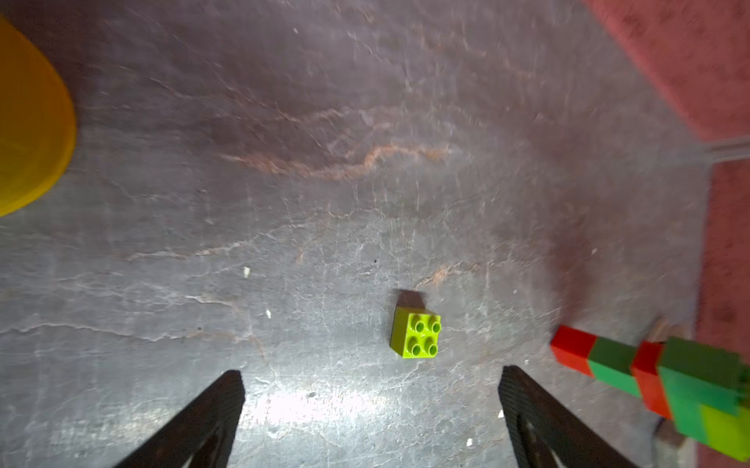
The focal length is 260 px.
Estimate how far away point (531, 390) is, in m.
0.080
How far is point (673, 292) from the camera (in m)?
0.494
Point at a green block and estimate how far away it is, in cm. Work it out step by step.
Pixel: (418, 325)
Edge pixels: (392, 330), (437, 337)
Span in pixels = √((437 - 392)² + (337 - 330)²) = 46 px
True span ≈ 3.6 cm
Distance = focal length · true span / span in pixels = 260 · 3.6 / 46 = 20.3 cm
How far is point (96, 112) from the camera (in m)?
0.131
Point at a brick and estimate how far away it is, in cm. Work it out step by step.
Pixel: (571, 343)
Edge pixels: (569, 367), (581, 331)
Span in pixels = √((581 - 569)² + (367 - 331)²) = 38 px
True span ≈ 4.2 cm
Distance = focal length · true span / span in pixels = 260 · 4.2 / 38 = 28.7 cm
